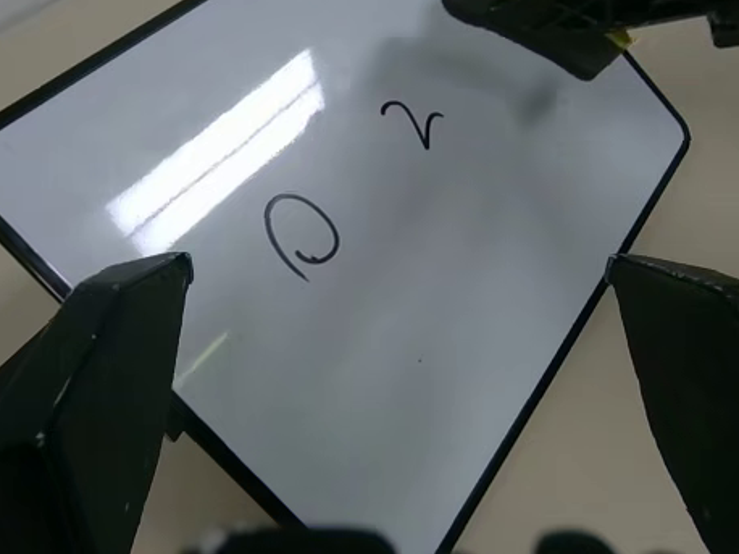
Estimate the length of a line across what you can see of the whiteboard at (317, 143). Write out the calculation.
Physical size ≈ 19.7 cm
Edge pixels: (186, 0), (543, 389)
Apparent size = sqrt((543 - 186)^2 + (389 - 0)^2) = 528 px
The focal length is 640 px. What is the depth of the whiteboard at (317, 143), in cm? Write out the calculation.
Distance = focal length * physical size / apparent size = 640 * 19.7 / 528 = 23.9 cm
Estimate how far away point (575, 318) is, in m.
0.260
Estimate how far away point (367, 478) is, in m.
0.207
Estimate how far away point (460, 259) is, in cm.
24.6
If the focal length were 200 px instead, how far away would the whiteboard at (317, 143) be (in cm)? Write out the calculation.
Distance = focal length * physical size / apparent size = 200 * 19.7 / 528 = 7.5 cm
